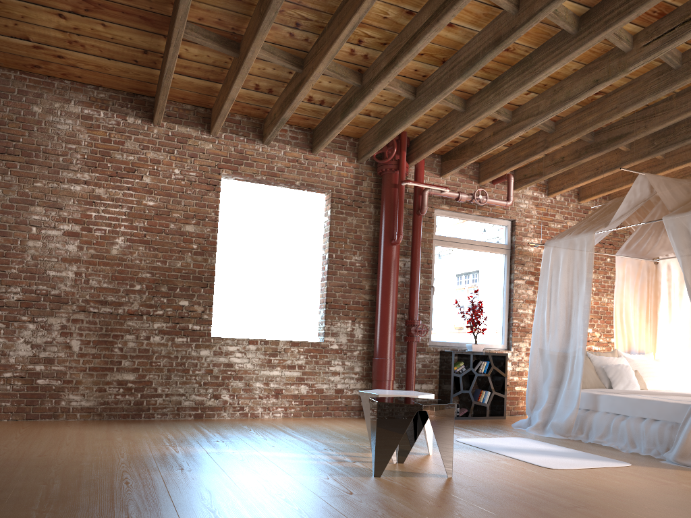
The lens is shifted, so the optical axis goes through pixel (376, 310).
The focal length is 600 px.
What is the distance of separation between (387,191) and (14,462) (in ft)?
15.5

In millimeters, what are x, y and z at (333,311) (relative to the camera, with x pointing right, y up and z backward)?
(-490, -18, -7042)

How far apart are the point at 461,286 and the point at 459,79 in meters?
3.22

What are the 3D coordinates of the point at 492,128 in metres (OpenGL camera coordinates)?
(1.32, 2.06, -6.72)

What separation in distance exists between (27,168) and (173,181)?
135 cm

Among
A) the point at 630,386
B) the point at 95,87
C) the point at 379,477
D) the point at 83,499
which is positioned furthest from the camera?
the point at 630,386

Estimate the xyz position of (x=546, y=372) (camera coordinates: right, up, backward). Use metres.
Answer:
(1.88, -0.68, -6.51)

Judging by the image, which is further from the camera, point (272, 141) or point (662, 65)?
point (272, 141)

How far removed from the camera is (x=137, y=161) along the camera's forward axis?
620 cm

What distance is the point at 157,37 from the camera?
203 inches

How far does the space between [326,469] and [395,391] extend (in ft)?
3.59

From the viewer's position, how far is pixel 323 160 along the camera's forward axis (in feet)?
23.2

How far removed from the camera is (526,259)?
8257mm

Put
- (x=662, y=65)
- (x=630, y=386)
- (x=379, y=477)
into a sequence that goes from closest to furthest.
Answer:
(x=379, y=477) → (x=662, y=65) → (x=630, y=386)

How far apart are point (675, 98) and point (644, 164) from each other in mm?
1827

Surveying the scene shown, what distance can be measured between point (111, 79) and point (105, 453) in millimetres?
3772

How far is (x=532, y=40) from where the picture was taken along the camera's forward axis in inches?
199

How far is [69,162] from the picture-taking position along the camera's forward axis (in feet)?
19.5

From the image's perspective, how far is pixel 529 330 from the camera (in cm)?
823

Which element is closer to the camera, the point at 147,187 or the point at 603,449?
the point at 603,449

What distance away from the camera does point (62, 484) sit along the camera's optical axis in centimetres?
333

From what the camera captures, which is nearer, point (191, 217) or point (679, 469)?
point (679, 469)

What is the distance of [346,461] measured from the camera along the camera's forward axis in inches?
171
